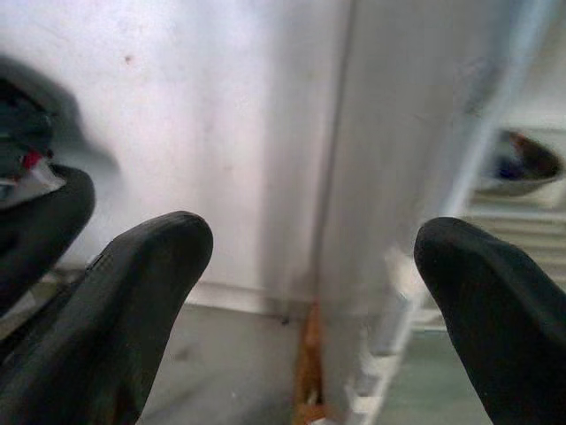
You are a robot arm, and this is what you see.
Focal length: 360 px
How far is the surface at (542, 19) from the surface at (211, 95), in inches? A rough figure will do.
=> 22 in
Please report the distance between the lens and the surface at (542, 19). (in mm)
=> 170 mm
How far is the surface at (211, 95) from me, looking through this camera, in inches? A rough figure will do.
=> 26 in
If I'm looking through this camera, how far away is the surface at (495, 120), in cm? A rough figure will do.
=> 20 cm
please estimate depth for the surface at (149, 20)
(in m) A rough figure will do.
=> 0.60 m
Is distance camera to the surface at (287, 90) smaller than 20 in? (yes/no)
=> No
